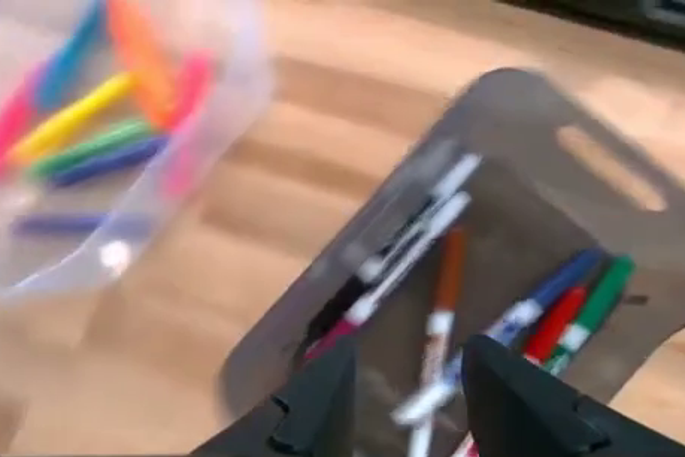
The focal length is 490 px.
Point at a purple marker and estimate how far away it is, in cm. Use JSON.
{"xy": [132, 154], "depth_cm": 28.0}
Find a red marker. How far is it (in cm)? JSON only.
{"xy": [543, 341], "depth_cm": 25.3}
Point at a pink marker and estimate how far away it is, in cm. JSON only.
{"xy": [12, 120], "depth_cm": 28.8}
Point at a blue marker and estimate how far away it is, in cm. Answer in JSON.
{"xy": [524, 312], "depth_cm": 25.8}
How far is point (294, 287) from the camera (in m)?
0.278
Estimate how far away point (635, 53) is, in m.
0.277
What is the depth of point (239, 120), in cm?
29.0
